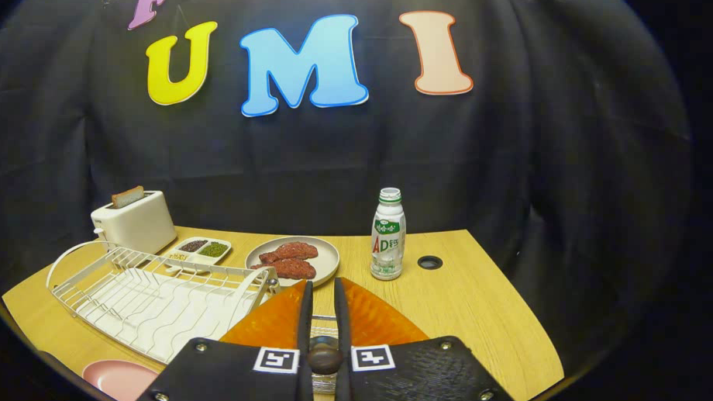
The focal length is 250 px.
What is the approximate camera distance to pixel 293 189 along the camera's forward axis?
67.5cm

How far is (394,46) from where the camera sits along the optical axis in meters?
0.53

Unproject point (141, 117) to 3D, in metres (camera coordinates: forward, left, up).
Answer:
(0.597, 0.737, 0.318)

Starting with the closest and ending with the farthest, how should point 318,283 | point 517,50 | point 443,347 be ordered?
point 443,347
point 318,283
point 517,50

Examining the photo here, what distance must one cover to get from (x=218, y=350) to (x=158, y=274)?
0.52 metres

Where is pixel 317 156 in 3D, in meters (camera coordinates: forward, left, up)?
(0.639, 0.100, 0.130)

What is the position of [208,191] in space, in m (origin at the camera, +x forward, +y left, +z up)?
(0.686, 0.453, 0.026)

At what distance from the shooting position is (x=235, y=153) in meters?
0.65

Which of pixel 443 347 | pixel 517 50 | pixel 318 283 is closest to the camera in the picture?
pixel 443 347

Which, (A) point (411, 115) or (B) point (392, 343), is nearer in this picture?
(B) point (392, 343)

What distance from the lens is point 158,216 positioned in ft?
1.75

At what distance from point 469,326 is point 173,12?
50.41 inches

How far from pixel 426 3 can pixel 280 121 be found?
58.2 centimetres

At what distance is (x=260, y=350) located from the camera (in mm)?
68

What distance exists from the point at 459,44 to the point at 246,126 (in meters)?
0.64

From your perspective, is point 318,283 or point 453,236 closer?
point 318,283

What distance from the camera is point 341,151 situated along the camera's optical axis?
63.0cm

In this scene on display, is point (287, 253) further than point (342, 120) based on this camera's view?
No

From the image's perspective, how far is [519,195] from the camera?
66.4 centimetres

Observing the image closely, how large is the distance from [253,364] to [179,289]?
1.521ft

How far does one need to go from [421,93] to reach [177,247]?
786 mm

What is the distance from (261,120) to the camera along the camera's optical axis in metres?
0.61

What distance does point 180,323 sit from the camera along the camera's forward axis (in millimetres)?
296
